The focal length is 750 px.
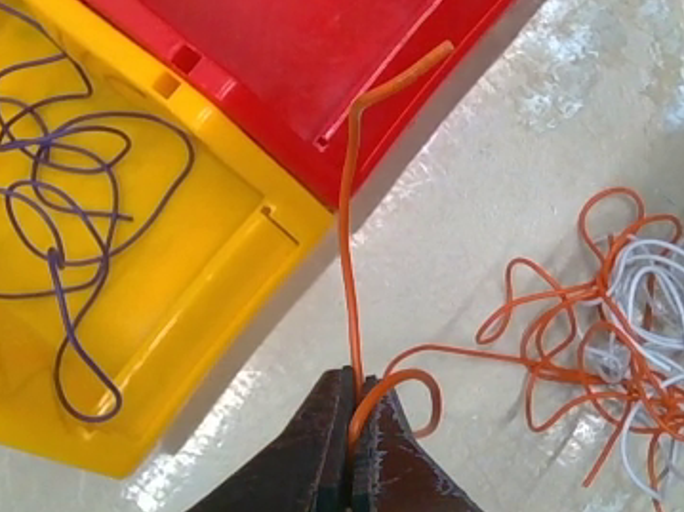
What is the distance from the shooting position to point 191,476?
290 mm

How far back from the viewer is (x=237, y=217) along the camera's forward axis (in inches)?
11.64

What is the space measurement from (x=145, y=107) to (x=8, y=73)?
5.7cm

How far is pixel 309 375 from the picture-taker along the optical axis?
0.29 m

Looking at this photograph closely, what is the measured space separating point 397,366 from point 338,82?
4.52 inches

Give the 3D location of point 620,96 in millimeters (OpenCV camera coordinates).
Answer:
(111, -64, 289)

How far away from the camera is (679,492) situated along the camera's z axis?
271mm

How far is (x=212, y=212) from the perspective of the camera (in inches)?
11.70

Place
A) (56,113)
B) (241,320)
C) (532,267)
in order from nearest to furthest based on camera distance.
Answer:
(241,320) < (532,267) < (56,113)

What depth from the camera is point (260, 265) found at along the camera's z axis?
0.26m

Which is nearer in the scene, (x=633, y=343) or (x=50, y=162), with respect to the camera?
(x=633, y=343)

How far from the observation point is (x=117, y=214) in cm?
30.0

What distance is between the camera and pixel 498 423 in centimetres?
28.0

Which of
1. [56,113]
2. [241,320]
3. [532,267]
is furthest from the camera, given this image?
[56,113]

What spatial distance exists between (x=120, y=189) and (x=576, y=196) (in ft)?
0.59

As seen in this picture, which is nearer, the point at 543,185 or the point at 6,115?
the point at 543,185

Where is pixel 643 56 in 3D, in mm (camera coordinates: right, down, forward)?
(121, -80, 290)

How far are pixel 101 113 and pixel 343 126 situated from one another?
4.27 inches

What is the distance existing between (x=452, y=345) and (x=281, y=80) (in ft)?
0.41

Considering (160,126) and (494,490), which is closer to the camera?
(494,490)

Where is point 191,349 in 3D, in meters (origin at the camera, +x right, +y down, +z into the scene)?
(-0.051, 0.032, 0.258)

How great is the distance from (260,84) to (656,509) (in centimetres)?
22.6

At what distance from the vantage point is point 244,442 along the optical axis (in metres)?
0.29
